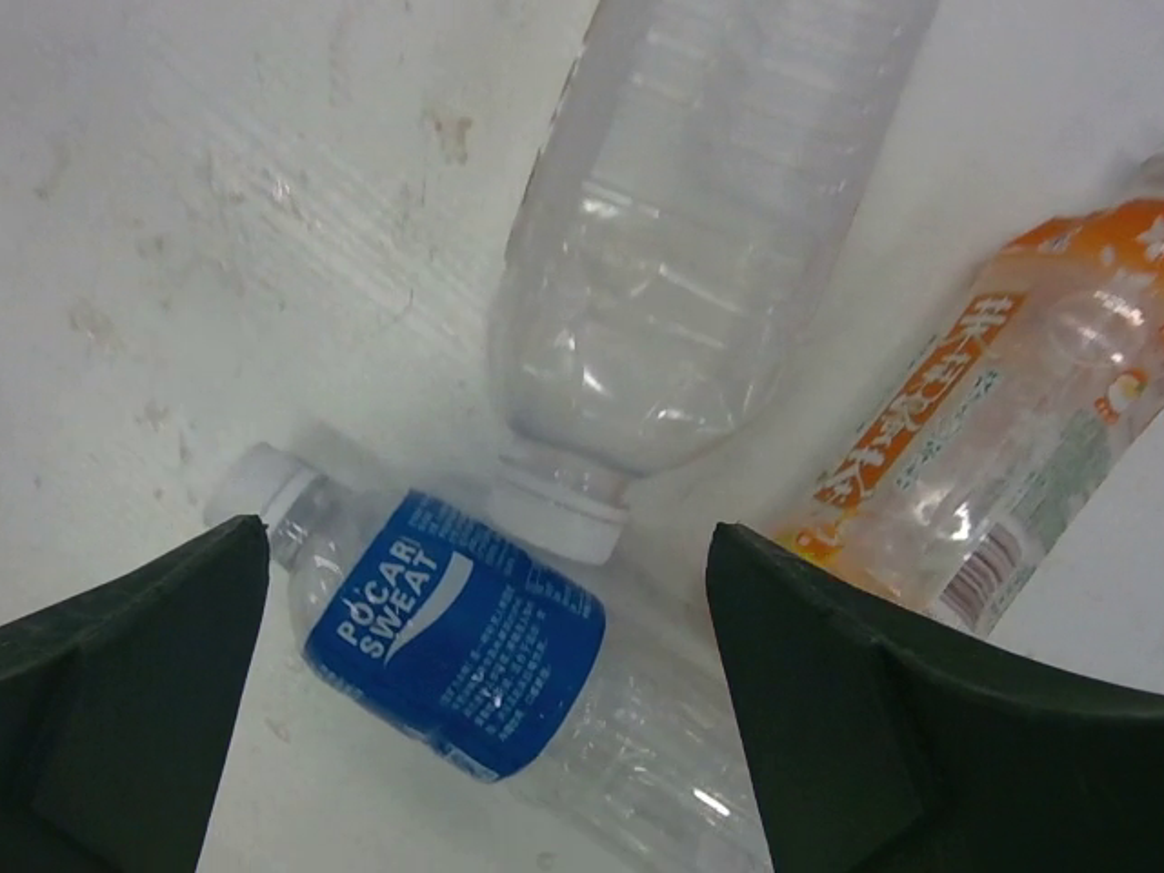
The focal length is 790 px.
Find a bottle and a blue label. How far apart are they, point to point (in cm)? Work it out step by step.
Bottle: at (730, 95), depth ≈ 19.0 cm
Blue label: at (457, 637), depth ≈ 20.6 cm
Difference in the image plane ≈ 15.0 cm
Depth difference = 20.6 − 19.0 = 1.6 cm
Straight-line distance = √(difference in the image plane² + depth difference²) = √(15.0² + 1.6²) = 15.1 cm
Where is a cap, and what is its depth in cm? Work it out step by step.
Location: (548, 513)
Edge pixels: (489, 491), (616, 541)
Size in the image = √((616 − 489)² + (541 − 491)²) = 136 px
Physical size ≈ 3.8 cm
Depth = focal length × physical size / size in the image = 790 × 3.8 / 136 = 22.1 cm
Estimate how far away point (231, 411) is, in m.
0.263
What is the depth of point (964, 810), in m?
0.068
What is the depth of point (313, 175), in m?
0.261
